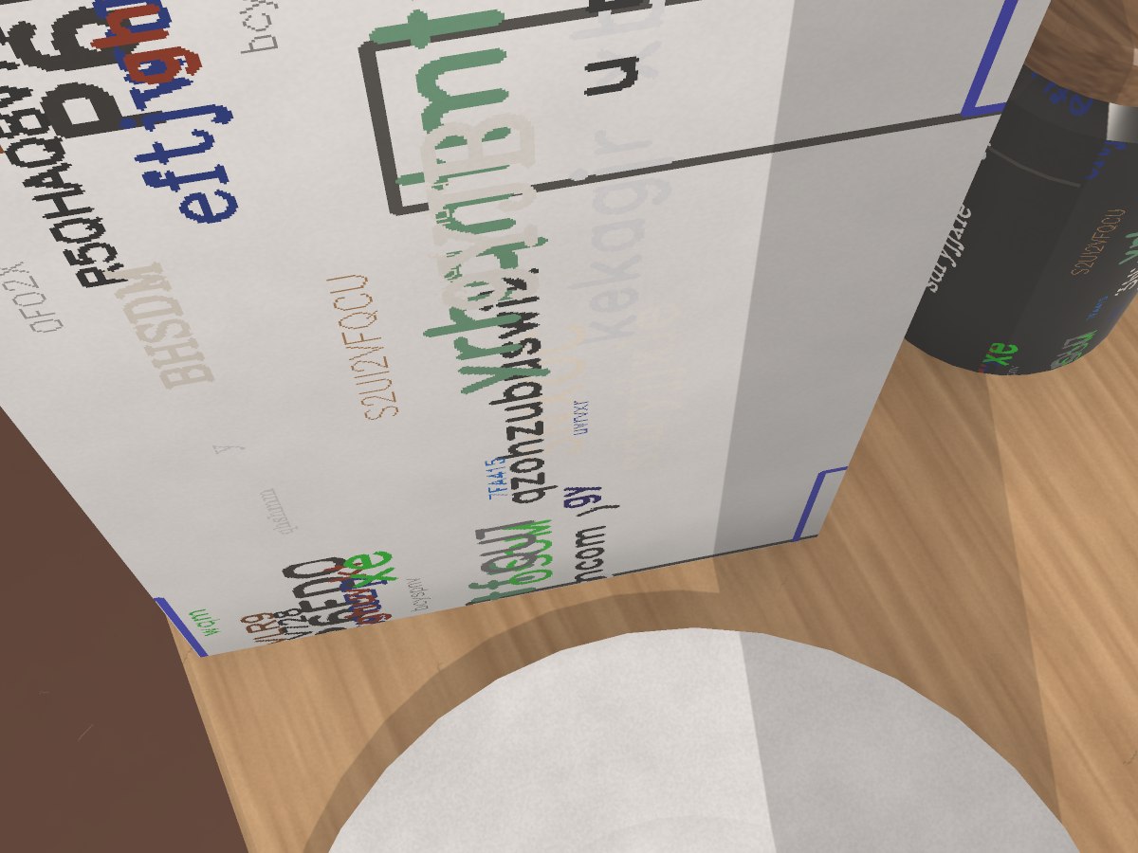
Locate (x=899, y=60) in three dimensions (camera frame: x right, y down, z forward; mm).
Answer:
(43, -48, 184)

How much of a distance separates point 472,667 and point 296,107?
190 mm

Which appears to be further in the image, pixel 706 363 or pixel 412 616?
pixel 412 616

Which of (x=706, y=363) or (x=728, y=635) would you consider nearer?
(x=706, y=363)

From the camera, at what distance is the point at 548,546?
315 millimetres

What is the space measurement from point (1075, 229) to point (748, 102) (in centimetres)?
14.3

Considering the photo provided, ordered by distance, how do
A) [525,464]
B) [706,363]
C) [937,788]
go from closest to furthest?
1. [706,363]
2. [525,464]
3. [937,788]

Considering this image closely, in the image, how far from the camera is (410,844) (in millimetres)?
300

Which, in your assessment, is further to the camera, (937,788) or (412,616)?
(412,616)

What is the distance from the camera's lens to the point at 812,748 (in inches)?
12.28

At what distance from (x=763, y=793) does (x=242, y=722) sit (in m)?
0.12

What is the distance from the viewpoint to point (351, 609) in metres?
0.33

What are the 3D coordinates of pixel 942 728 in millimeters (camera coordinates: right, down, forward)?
(81, 66, 307)

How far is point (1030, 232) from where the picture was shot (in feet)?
1.00

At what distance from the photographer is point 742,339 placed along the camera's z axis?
9.66 inches

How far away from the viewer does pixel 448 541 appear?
0.30 meters

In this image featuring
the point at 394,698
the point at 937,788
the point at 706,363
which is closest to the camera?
the point at 706,363

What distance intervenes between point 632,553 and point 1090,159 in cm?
13.1

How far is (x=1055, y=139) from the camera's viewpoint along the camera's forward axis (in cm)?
28.0

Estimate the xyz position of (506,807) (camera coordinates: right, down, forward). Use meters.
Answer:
(-0.014, 0.083, 0.307)

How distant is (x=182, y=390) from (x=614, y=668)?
0.13 meters

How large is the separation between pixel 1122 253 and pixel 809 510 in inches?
3.52

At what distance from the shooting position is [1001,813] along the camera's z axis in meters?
0.30
